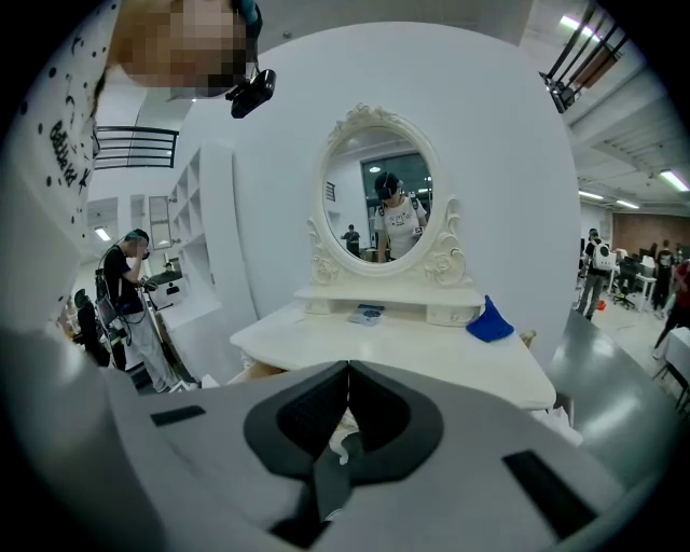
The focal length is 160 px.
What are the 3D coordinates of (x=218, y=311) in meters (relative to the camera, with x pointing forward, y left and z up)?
(0.913, 0.858, -0.209)

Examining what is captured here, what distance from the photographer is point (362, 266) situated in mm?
676

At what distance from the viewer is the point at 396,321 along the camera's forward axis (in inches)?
21.96

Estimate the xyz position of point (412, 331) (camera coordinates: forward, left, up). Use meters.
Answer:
(0.490, -0.209, -0.166)

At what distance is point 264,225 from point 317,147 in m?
0.542

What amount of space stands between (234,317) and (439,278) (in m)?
1.263

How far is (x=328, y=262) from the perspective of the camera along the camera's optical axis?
733 mm

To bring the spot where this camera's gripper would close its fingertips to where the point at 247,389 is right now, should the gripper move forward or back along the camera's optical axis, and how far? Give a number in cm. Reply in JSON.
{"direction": "back", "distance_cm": 4.5}

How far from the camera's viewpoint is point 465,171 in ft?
1.420

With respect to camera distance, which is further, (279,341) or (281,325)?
(281,325)

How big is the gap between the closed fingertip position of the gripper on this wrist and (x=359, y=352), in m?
0.363

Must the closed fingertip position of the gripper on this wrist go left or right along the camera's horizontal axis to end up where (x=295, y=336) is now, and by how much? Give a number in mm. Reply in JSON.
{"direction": "left", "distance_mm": 171}

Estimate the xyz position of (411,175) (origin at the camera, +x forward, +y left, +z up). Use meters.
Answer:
(0.525, -0.239, 0.390)

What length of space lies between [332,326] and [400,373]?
0.523 metres

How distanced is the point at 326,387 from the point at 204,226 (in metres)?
1.223

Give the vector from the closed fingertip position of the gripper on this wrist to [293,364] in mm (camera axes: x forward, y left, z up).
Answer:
(294, 137, -178)

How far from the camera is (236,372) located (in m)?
0.990

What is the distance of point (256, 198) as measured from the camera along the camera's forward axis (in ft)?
2.927

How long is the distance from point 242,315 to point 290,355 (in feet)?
2.862

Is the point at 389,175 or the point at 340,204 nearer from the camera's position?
the point at 389,175

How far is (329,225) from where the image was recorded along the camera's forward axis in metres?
0.710

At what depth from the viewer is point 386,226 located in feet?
2.040

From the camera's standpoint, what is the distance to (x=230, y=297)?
3.257 ft

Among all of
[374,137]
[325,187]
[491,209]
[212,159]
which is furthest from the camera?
[212,159]

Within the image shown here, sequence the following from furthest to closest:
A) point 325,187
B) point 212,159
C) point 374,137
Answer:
1. point 212,159
2. point 325,187
3. point 374,137

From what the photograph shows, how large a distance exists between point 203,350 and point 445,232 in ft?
4.725

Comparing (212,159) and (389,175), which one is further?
(212,159)
